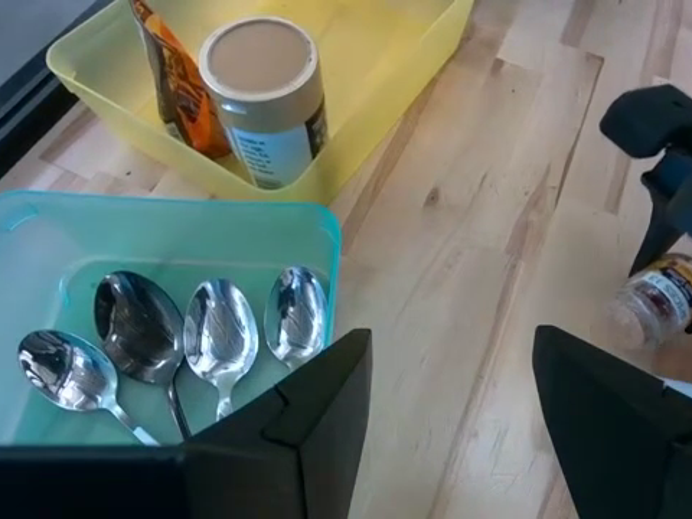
how far ahead along the gripper direction is the teal spoon tray near (5, 260)
In centimetres, please. Digits only.
Answer:
14.0
Does the teal spoon tray near (5, 260) lie left or right of the jaws?
Answer:
left
